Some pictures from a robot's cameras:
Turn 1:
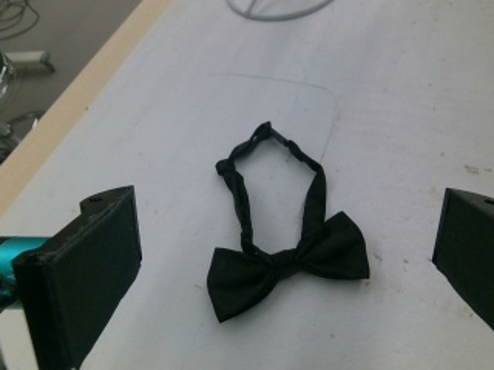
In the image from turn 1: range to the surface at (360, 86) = 11.1 inches
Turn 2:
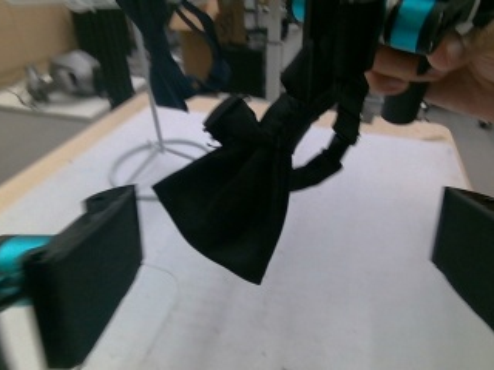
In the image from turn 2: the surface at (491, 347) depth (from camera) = 9.5 inches
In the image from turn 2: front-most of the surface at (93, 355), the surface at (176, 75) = the surface at (93, 355)
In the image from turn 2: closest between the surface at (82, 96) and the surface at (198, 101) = the surface at (198, 101)
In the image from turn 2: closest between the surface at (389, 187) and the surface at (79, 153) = the surface at (389, 187)
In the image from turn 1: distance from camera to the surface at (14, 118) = 56.0 inches
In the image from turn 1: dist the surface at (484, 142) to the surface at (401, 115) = 2.3 inches
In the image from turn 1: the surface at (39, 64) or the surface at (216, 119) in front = the surface at (216, 119)
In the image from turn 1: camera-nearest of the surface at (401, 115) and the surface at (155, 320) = the surface at (155, 320)
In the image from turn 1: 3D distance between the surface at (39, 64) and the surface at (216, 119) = 63.3 inches
